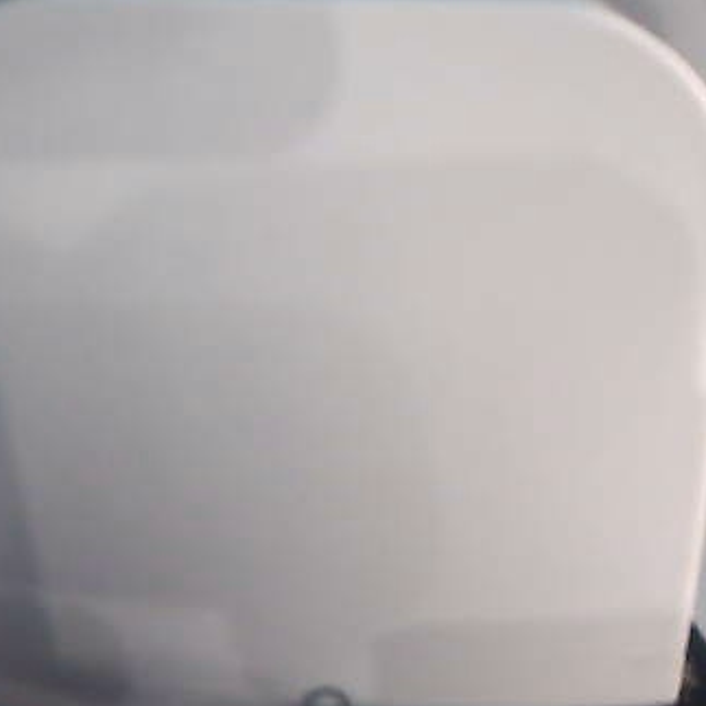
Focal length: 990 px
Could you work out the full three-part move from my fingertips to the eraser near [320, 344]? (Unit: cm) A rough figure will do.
0 left; 4 up; 0 back

